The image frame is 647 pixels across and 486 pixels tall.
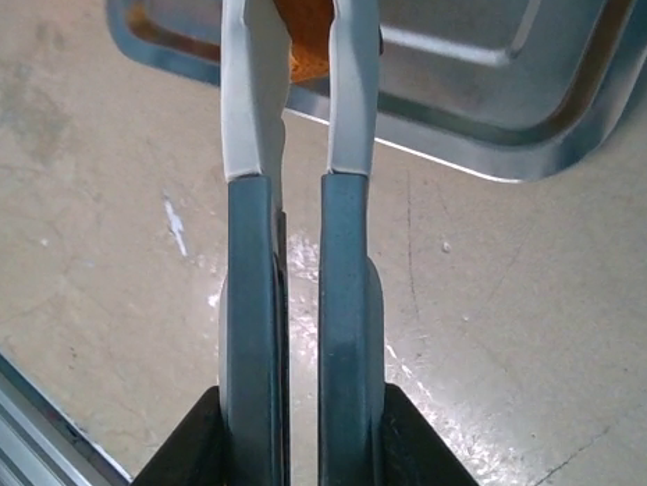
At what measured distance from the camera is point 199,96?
27.8cm

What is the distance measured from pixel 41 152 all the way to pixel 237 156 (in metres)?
0.298

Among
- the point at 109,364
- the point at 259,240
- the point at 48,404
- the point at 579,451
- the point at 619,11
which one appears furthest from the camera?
the point at 48,404

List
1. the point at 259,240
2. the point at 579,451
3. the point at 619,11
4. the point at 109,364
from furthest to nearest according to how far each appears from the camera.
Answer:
the point at 109,364 > the point at 579,451 > the point at 619,11 > the point at 259,240

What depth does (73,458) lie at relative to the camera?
343mm

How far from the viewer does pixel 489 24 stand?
0.699ft

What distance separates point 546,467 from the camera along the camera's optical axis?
0.713 feet

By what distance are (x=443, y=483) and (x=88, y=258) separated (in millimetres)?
303

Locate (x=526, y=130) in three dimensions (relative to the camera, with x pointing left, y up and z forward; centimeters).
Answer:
(-7.6, 4.3, 20.8)

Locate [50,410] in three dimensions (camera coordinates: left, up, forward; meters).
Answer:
(0.179, -0.110, 0.350)

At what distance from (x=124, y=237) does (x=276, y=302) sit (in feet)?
0.809

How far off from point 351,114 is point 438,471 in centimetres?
5.4

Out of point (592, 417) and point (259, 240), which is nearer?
point (259, 240)

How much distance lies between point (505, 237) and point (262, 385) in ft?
0.526

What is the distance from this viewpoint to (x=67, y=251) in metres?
0.331

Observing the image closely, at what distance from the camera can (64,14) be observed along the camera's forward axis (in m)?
0.318

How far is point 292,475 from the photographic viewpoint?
0.268 metres

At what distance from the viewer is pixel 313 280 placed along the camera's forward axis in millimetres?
256

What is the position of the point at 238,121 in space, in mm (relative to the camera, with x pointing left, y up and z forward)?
(14, 20, 90)

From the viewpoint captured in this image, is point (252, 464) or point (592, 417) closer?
point (252, 464)

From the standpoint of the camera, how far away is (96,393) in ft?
1.074

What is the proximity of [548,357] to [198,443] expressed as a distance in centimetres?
17.7

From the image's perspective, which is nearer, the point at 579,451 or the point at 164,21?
the point at 579,451
